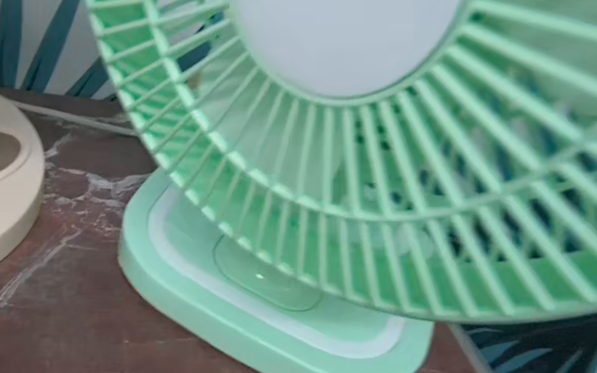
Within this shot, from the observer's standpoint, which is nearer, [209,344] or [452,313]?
[452,313]

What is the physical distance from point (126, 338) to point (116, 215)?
98 millimetres

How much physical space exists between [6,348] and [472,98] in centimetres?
21.4

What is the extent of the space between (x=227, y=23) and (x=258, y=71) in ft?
0.05

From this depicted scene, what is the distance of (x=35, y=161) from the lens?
0.31m

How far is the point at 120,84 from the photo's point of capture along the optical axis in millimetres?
206

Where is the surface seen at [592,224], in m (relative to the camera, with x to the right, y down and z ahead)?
(0.067, 0.011, 0.154)

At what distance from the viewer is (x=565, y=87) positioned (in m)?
0.14

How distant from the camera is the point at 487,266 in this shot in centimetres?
16.8

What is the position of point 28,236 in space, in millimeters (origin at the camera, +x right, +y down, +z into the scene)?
(-162, 25, 285)

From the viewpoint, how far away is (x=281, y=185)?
18.7 centimetres

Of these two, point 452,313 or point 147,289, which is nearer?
point 452,313

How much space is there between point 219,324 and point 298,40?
0.519ft

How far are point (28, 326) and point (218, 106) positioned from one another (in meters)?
0.15

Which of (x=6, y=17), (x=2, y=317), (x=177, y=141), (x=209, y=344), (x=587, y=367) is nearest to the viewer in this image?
(x=177, y=141)

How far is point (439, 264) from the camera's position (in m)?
0.18

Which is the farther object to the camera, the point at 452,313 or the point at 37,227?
the point at 37,227

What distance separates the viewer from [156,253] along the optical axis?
0.945 feet

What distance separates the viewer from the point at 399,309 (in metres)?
0.19

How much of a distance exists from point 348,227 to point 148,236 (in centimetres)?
15.1

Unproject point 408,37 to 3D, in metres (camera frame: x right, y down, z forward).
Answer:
(0.024, -0.032, 0.148)

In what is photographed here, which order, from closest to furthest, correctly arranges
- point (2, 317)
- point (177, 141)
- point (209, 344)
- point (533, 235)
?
point (533, 235), point (177, 141), point (2, 317), point (209, 344)

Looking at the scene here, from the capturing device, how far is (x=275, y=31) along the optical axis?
0.16m
